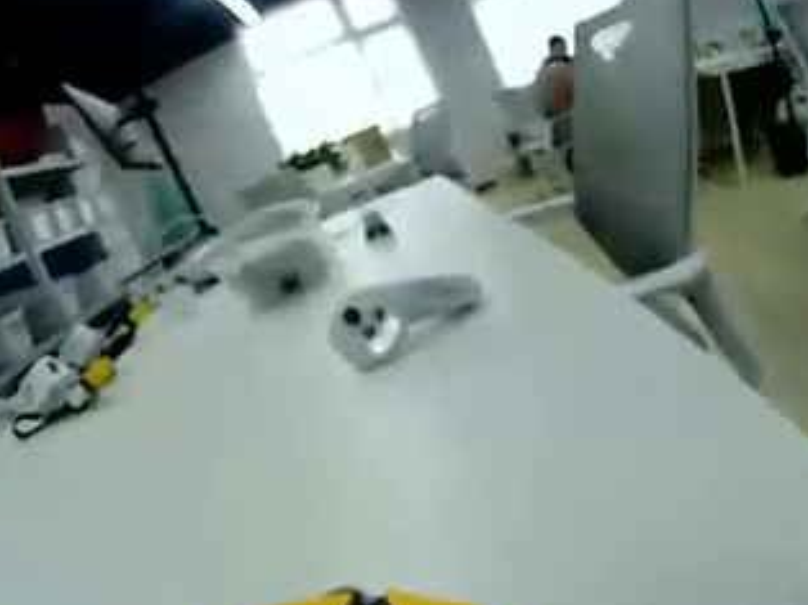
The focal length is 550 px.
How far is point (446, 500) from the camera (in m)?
0.253
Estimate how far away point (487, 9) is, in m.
4.696
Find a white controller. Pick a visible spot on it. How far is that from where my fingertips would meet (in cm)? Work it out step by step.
Where the fingertips would meet: at (346, 564), depth ≈ 12.4 cm
White controller: at (374, 323), depth ≈ 43.4 cm
Forward = object depth - fingertip depth = 43.4 - 12.4 = 31.0 cm
Right of the fingertips ≈ 1.6 cm
Down from the fingertips ≈ -7.5 cm
Total distance = sqrt(forward^2 + right^2 + down^2) = sqrt(31.0^2 + 1.6^2 + (-7.5)^2) = 31.9 cm
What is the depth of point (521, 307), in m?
0.423
